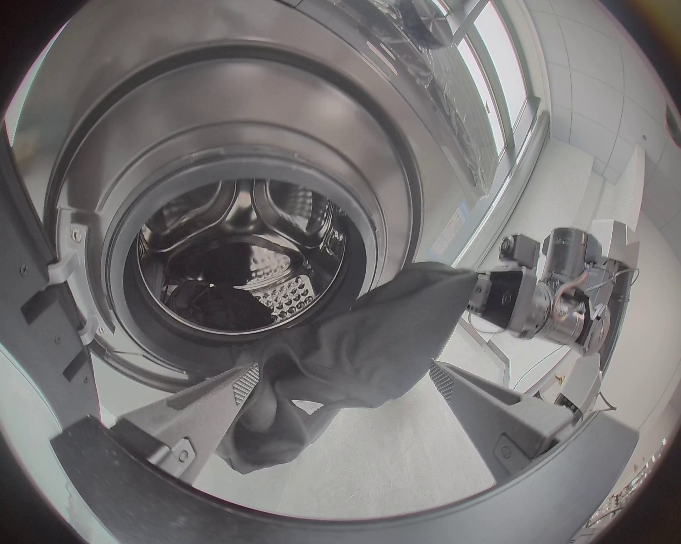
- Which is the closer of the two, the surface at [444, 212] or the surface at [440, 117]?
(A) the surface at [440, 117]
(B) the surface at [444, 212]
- A
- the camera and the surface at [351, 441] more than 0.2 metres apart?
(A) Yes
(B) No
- A
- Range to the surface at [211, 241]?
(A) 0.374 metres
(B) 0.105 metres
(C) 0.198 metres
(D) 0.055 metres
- A
